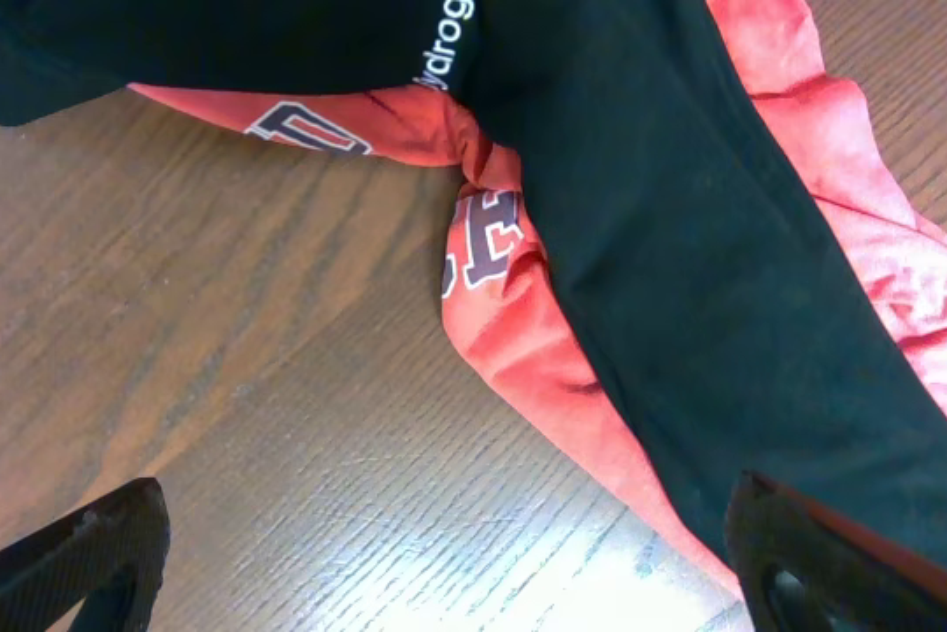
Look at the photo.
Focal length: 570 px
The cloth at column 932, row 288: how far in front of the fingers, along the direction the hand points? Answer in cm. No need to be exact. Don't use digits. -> Sixteen centimetres.
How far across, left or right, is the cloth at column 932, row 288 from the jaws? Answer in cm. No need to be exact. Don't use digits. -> Right by twenty-two centimetres.
